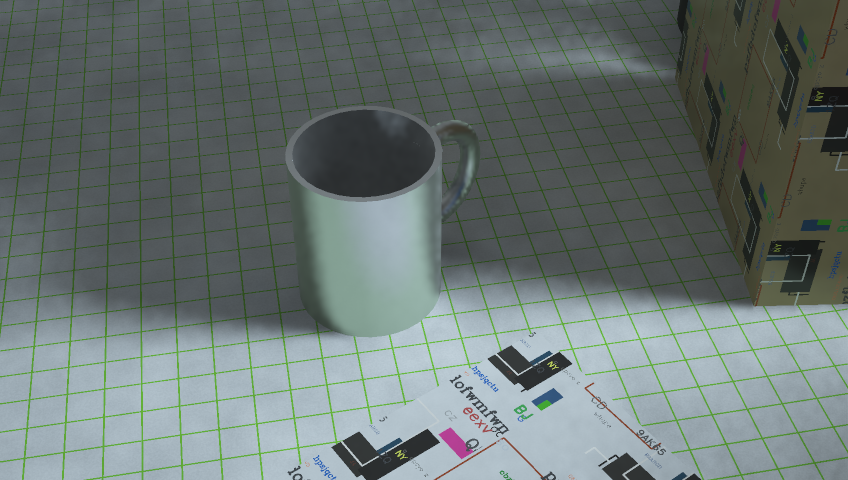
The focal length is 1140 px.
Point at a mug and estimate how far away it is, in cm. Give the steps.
Position in the image: (375, 239)
Edges: (350, 335), (391, 108)
Apparent span = √((391 - 350)² + (335 - 108)²) = 231 px
True span ≈ 10.5 cm
Distance = focal length · true span / apparent span = 1140 · 10.5 / 231 = 51.8 cm
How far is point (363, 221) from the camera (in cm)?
47.9
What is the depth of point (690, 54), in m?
0.64
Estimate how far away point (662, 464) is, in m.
0.47
